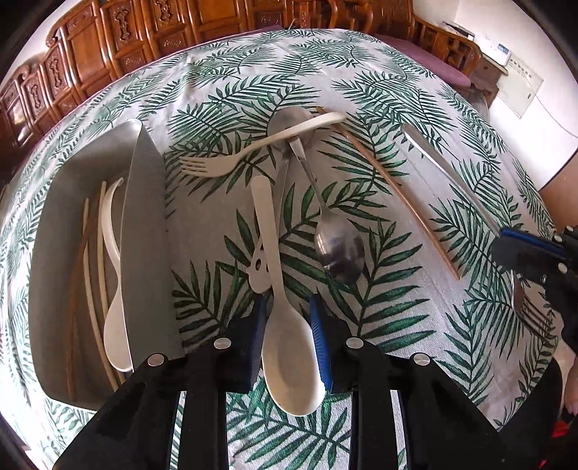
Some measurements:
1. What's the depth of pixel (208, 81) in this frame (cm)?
~24.0cm.
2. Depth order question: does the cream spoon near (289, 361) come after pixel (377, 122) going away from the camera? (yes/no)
No.
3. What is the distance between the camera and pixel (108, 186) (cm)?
~16.4cm.
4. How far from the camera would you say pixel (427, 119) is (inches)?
~8.2in.
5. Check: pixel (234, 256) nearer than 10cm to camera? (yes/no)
No.
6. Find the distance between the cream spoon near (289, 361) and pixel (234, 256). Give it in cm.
~7.4cm.
